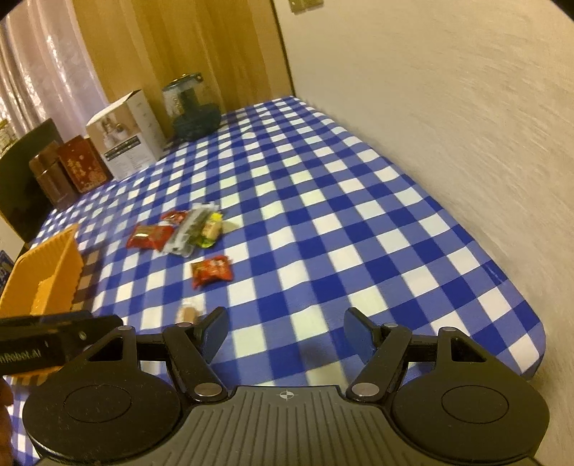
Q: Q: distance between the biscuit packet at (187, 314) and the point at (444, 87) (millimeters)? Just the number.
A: 346
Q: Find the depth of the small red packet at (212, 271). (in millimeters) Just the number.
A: 276
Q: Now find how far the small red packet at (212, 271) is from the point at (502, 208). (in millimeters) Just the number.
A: 300
